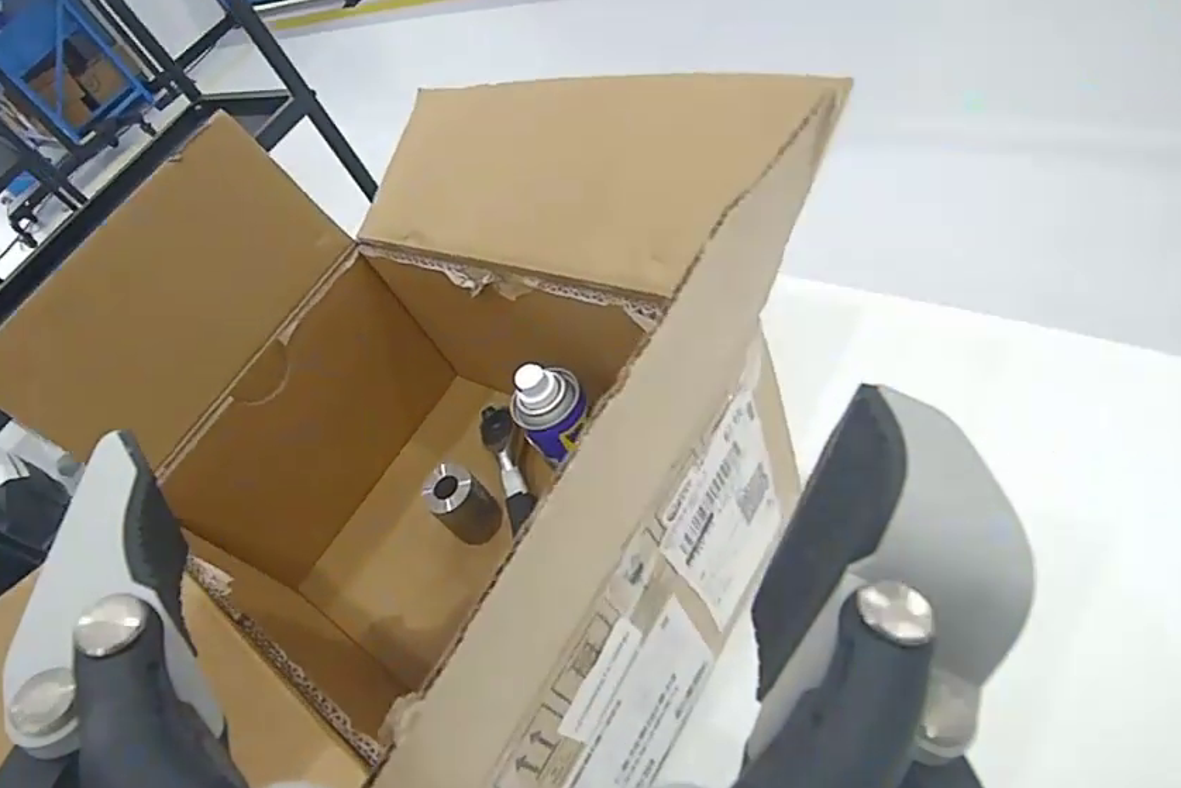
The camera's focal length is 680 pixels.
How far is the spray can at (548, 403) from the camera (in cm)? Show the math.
Actual size ~ 4.9 cm
Opposite edges: (540, 451), (555, 368)
Size in pixels = sqrt((555 - 540)**2 + (451 - 368)**2) = 84 px
Distance from the camera = focal length * actual size / size in pixels = 680 * 4.9 / 84 = 39.7 cm
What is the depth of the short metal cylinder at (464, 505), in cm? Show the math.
Actual size ~ 5.9 cm
Opposite edges: (431, 475), (494, 533)
Size in pixels = sqrt((494 - 431)**2 + (533 - 475)**2) = 86 px
Distance from the camera = focal length * actual size / size in pixels = 680 * 5.9 / 86 = 46.7 cm
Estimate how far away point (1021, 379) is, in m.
0.375
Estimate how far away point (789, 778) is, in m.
0.064
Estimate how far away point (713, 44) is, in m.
1.925
